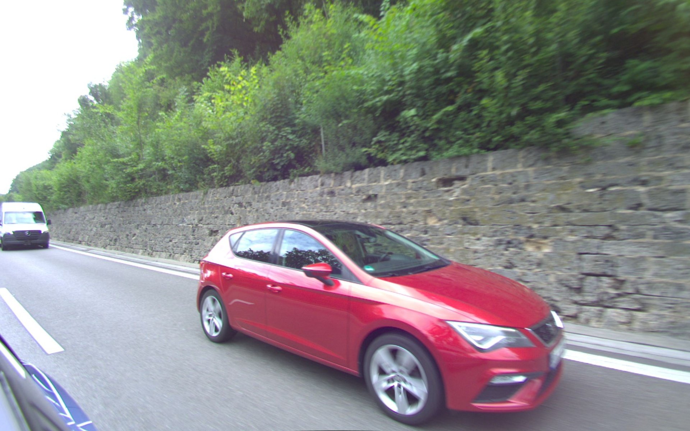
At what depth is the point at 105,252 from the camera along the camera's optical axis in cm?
1758

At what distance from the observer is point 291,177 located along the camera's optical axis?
9312mm

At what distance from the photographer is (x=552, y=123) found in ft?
17.3

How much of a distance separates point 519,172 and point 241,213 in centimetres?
742

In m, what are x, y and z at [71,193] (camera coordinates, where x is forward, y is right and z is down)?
(26.27, -19.65, -1.48)

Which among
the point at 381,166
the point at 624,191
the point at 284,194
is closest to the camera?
the point at 624,191

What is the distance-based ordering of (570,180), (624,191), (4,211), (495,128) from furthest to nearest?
(4,211)
(495,128)
(570,180)
(624,191)

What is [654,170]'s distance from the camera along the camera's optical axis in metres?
4.47

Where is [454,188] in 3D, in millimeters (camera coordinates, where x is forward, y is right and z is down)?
(6242, 1988, -439)

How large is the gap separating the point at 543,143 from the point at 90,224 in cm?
2381

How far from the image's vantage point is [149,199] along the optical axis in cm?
1555

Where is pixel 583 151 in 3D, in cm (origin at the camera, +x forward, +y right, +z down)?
(495, 337, -84)

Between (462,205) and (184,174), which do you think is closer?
(462,205)

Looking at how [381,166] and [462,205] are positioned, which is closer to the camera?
[462,205]

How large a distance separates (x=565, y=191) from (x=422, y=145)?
2686 mm

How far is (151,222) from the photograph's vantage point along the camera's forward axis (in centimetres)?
1475

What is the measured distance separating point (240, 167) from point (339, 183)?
14.8 feet

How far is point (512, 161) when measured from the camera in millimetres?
5626

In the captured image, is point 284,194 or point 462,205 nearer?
point 462,205

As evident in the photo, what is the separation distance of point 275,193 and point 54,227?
28912 millimetres

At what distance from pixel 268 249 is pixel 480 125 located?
4.11 m

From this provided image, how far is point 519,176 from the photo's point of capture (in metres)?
5.51

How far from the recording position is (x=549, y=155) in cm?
529
